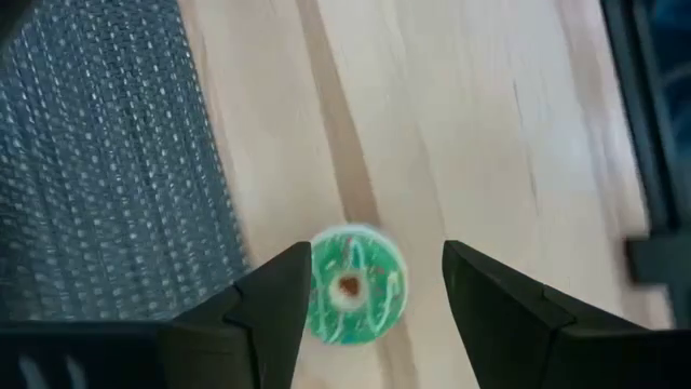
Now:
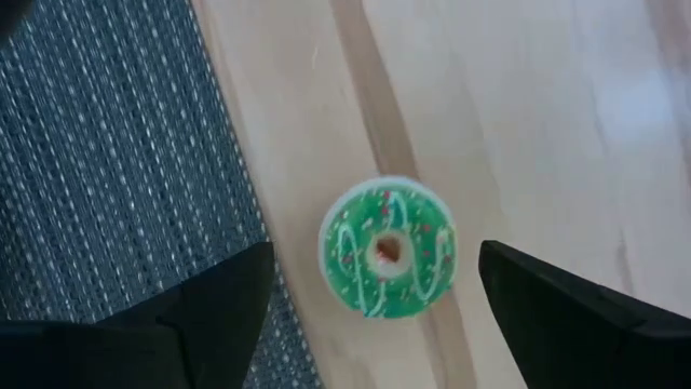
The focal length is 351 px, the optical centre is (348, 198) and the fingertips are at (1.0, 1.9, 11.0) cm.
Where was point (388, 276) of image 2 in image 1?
[346, 308]
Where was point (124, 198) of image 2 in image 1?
[126, 229]
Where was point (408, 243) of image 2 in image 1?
[365, 282]
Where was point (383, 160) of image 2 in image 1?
[349, 207]
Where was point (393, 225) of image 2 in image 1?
[352, 266]
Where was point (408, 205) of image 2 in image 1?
[365, 251]
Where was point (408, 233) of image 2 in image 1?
[364, 274]
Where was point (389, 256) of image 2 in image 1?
[350, 291]
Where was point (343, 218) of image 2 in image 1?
[311, 258]
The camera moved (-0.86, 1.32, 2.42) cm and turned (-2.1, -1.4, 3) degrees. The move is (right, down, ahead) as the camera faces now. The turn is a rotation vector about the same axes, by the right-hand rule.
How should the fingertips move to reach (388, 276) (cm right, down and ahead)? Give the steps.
Same point in image 1: (346, 308)
Lens distortion: small
With the camera's turn undone = (346, 308) rotated by (2.1, 1.4, -3) degrees = (360, 294)
Parallax in x = 360 - 388 = -28 px
Pixels from centre = 360 - 348 = 12 px
Depth = (focal length * move right - pixels from centre * move ahead) / parallax = (351 * (-0.86) - 12 * 2.42) / (-28) = (-301.86 - 29.04) / (-28) = -330.9 / (-28) = 11.8 cm
Right of the camera = (x - centre x) * depth / focal length = (388 - 348) * 11.8 / 351 = 1.3 cm
Down from the camera = (y - centre y) * depth / focal length = (276 - 198) * 11.8 / 351 = 2.6 cm
Offset = (right, down, depth) - fingertips = (1.3, 2.6, 11.8) - (1.0, 1.9, 11.0) = (0.3, 0.7, 0.8) cm
Would closing now pinch that exact spot? maybe
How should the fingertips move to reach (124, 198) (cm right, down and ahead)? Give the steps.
Same point in image 1: (126, 229)
Lens distortion: small
With the camera's turn undone = (126, 229) rotated by (2.1, 1.4, -3) degrees = (140, 227)
Parallax in y = 227 - 198 = 29 px
Pixels from centre = 227 - 198 = 29 px
Depth = (focal length * move down - pixels from centre * move ahead) / parallax = (351 * 1.32 - 29 * 2.42) / 29 = (463.32 - 70.18) / 29 = 393.14 / 29 = 13.6 cm
Right of the camera = (x - centre x) * depth / focal length = (124 - 348) * 13.6 / 351 = -8.7 cm
Down from the camera = (y - centre y) * depth / focal length = (198 - 198) * 13.6 / 351 = 0.0 cm
Offset = (right, down, depth) - fingertips = (-8.7, 0.0, 13.6) - (1.0, 1.9, 11.0) = (-9.7, -1.9, 2.6) cm
Would closing now pinch that exact spot? no
